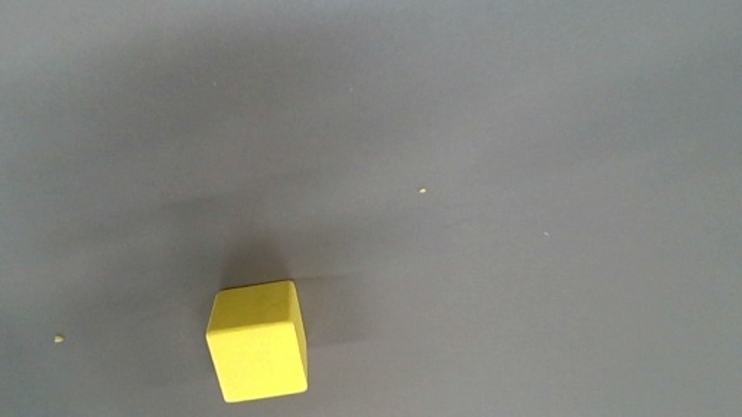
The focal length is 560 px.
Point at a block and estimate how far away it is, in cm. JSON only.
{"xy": [257, 341], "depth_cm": 30.9}
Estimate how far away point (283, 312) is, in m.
0.315
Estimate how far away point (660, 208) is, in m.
0.331
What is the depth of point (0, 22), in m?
0.285
